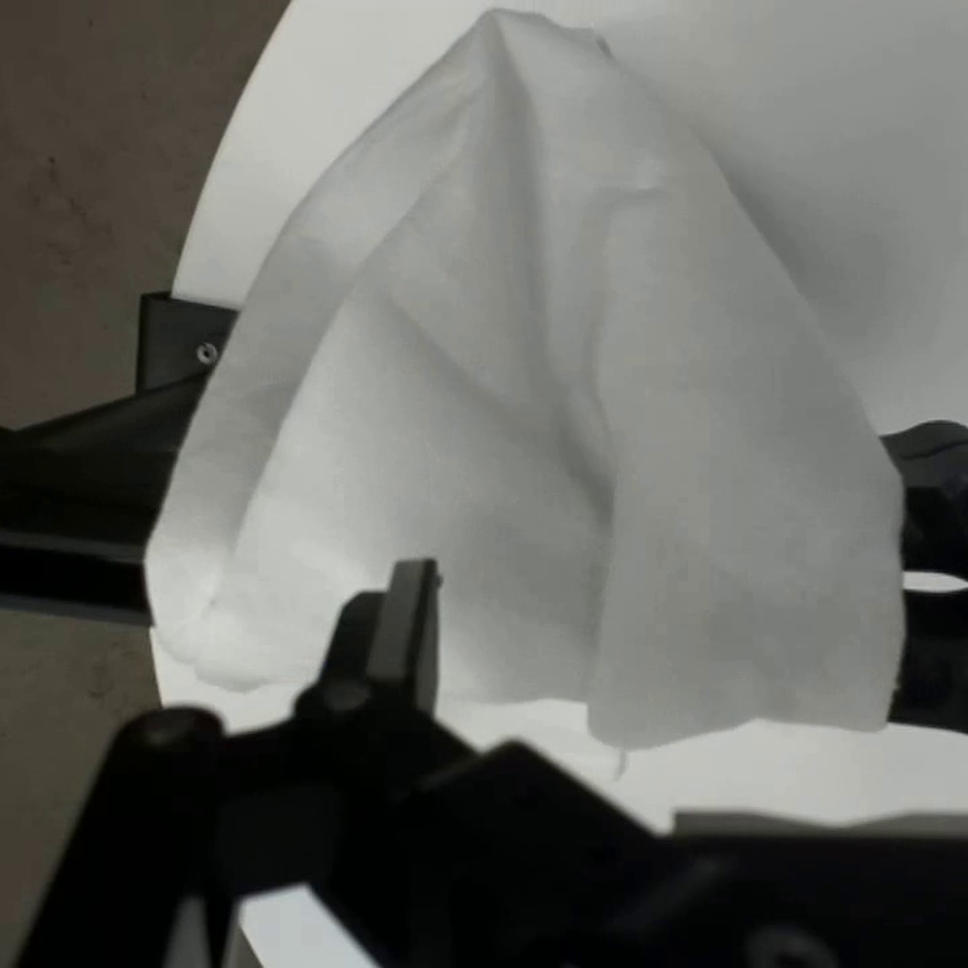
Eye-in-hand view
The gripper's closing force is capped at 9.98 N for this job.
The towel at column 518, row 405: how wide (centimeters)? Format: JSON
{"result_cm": 13.8}
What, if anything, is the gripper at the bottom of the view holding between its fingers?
It doesn't appear to be holding anything.
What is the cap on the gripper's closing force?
9.98 N
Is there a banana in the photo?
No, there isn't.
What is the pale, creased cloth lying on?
The cloth is lying on a white surface with a curved edge.
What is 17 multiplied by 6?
102
